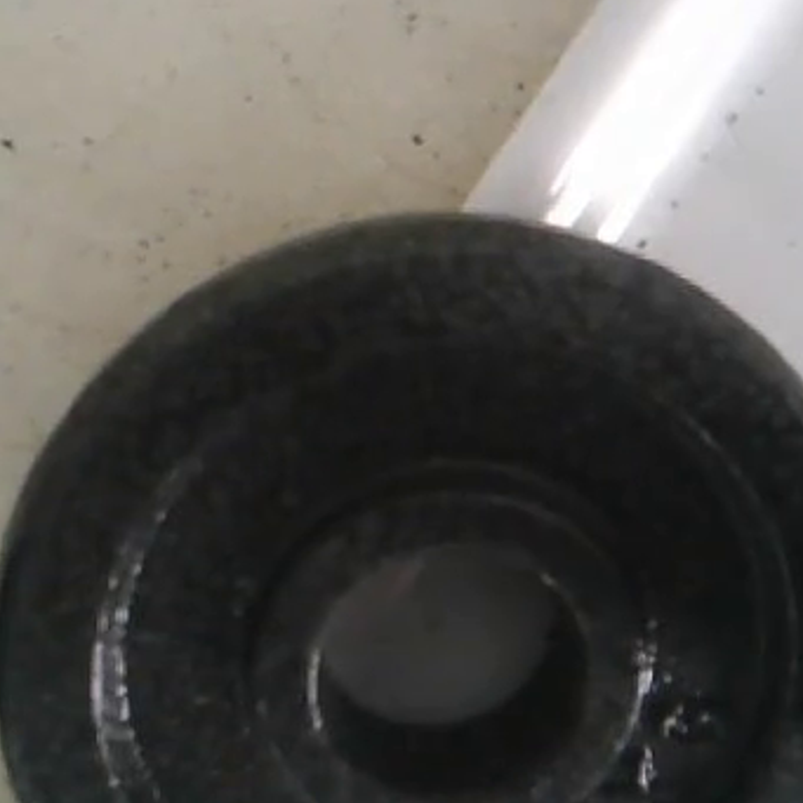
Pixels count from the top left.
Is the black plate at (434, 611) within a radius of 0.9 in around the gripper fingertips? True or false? true
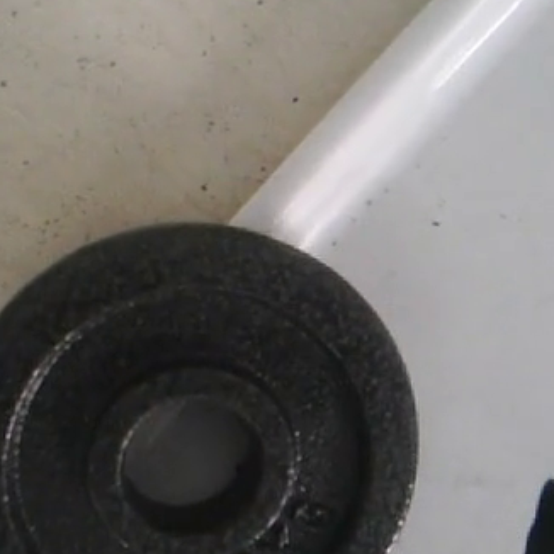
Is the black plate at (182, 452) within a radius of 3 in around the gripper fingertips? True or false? true
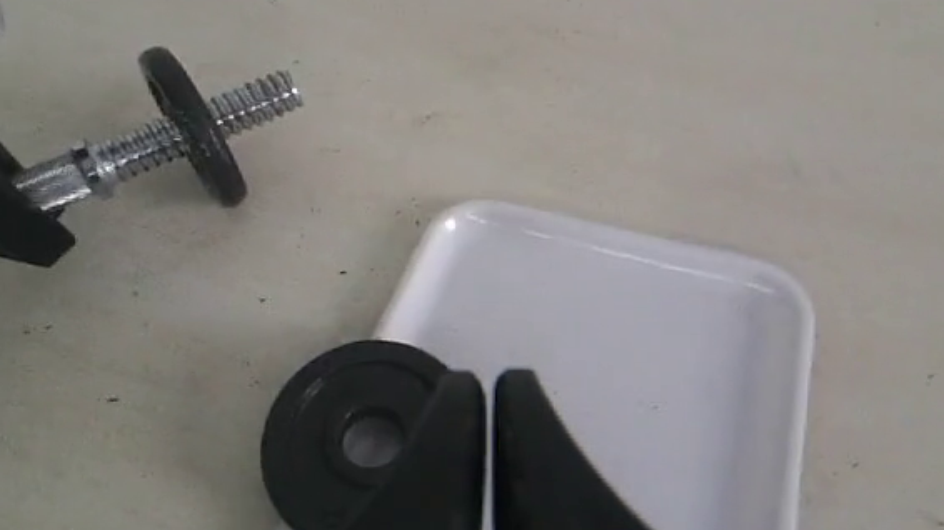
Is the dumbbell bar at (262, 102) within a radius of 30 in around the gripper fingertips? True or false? true
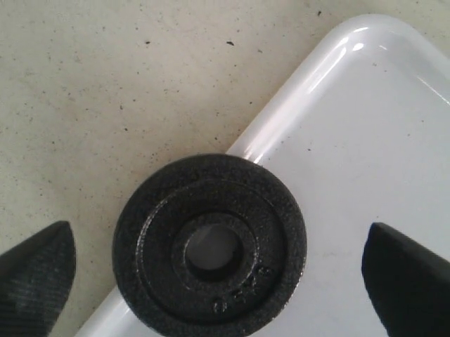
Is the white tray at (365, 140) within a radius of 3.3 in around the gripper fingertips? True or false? false
